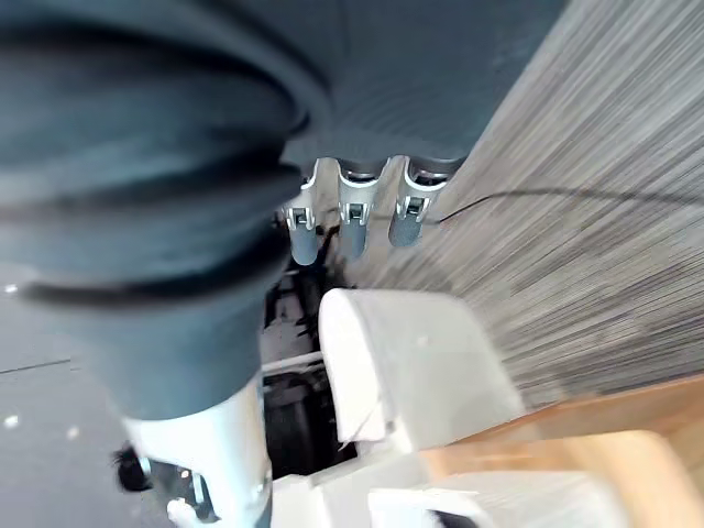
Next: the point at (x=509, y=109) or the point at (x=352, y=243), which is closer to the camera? The point at (x=352, y=243).
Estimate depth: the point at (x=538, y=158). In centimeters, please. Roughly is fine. 70 cm.
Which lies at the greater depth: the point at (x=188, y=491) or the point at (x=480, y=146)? The point at (x=480, y=146).
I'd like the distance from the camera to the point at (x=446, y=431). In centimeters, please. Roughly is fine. 78 cm.
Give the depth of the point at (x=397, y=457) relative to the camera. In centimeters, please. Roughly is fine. 72 cm.
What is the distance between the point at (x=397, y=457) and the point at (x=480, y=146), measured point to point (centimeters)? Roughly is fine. 76 cm.
